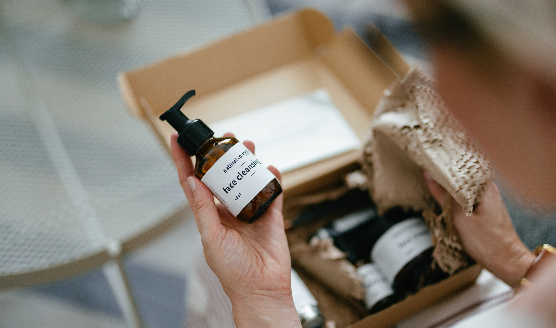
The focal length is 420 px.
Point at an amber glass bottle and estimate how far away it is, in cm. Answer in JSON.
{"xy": [224, 166], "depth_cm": 33.9}
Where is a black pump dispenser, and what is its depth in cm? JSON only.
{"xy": [187, 126], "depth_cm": 36.3}
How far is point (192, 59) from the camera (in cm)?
52.2
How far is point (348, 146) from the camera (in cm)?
51.3
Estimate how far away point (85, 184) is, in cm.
48.9
